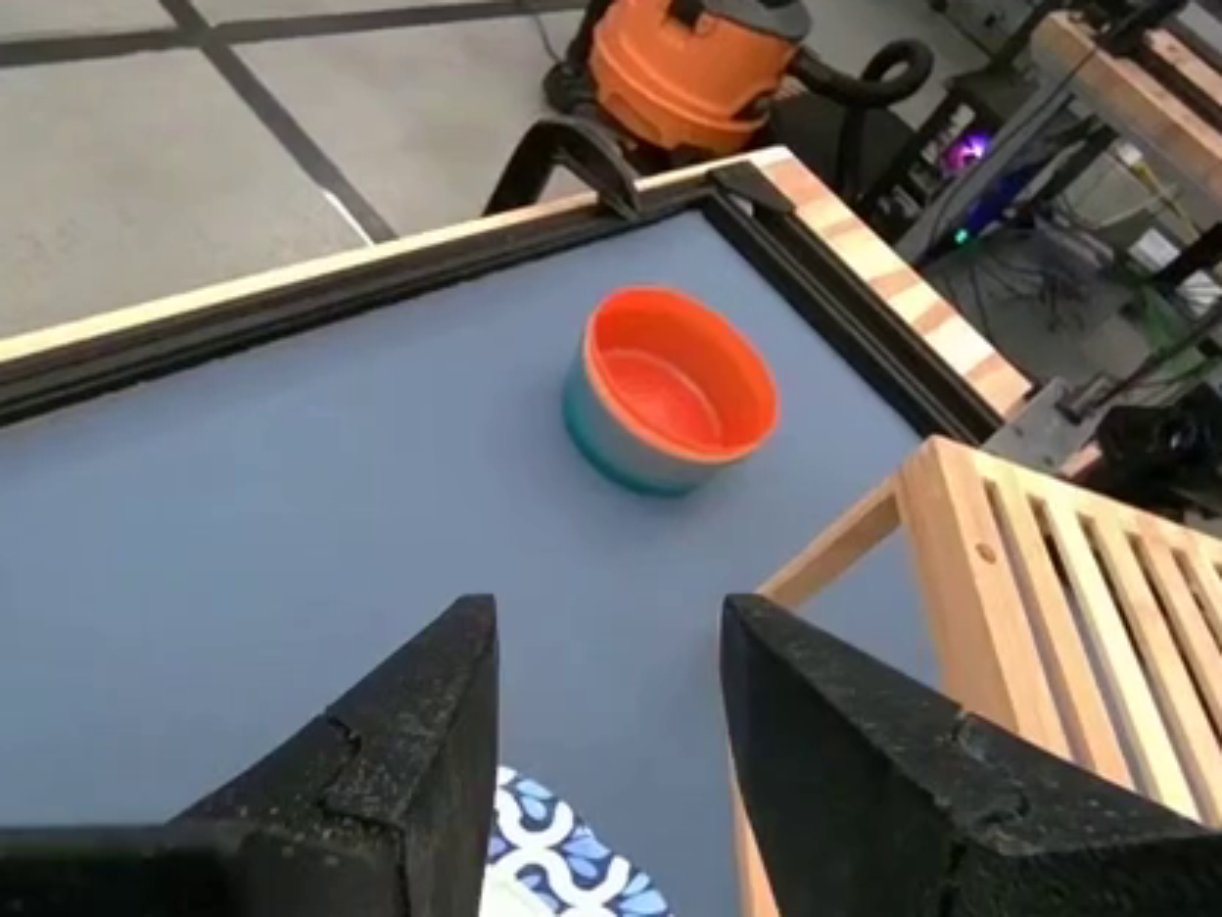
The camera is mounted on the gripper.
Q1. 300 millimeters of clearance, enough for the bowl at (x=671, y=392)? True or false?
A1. True.

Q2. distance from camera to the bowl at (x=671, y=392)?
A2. 23.1 inches.

